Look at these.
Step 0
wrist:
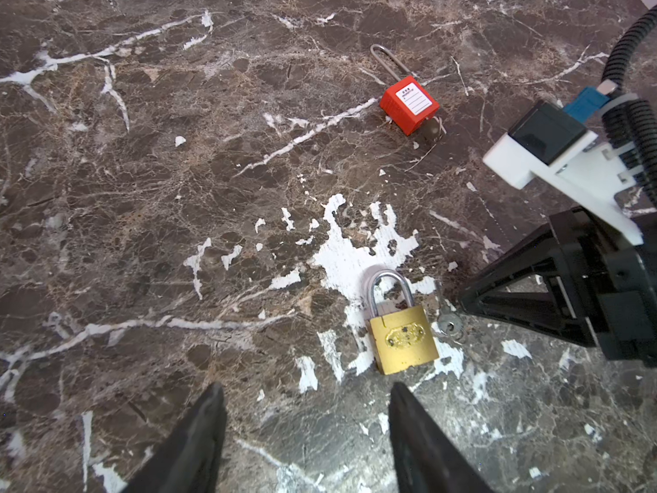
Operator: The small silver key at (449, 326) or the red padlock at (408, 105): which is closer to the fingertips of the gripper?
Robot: The small silver key.
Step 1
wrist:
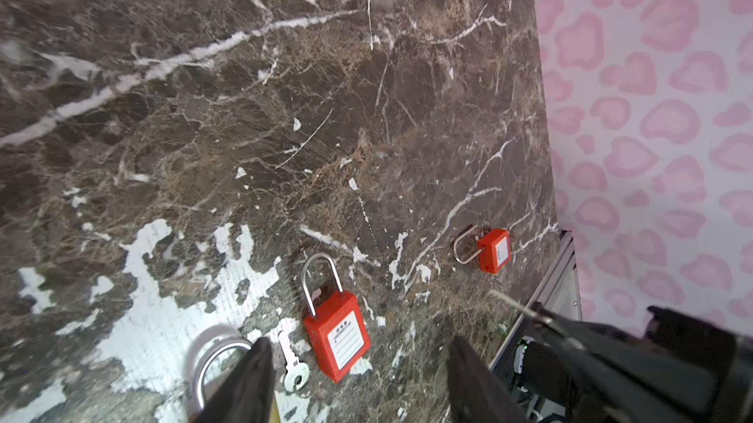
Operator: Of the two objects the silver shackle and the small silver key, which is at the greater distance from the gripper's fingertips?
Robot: The small silver key.
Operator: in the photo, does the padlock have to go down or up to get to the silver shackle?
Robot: Up.
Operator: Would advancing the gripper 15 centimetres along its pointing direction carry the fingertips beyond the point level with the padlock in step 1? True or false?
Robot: True.
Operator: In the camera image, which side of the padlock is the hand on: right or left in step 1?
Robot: Right.
